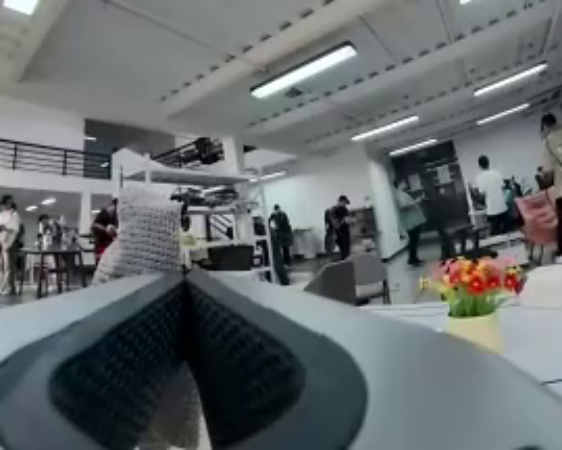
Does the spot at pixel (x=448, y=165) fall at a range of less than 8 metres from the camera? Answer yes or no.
yes
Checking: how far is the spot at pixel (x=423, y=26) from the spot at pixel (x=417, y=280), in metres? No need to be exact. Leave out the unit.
3.56
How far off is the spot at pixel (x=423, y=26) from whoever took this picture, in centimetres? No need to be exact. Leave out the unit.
314
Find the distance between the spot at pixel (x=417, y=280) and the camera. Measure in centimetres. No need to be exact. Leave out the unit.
505
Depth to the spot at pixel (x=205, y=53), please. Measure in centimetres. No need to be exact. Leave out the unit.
284
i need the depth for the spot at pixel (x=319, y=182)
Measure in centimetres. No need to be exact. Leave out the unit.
550
